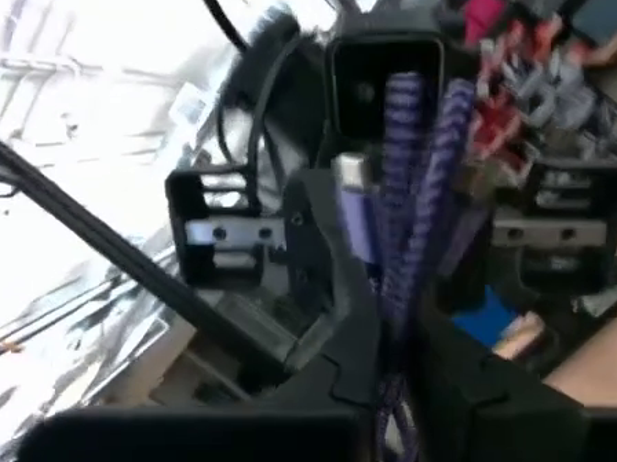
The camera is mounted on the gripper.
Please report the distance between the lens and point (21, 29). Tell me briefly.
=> About 2.74 metres.
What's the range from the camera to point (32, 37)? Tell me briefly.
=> Roughly 2.82 metres from the viewpoint.
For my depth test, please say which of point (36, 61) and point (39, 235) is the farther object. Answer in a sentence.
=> Point (39, 235) sits farther back.
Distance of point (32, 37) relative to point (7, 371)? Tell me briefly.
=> Straight line: 3.06 metres.
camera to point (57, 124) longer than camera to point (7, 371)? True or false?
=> False.
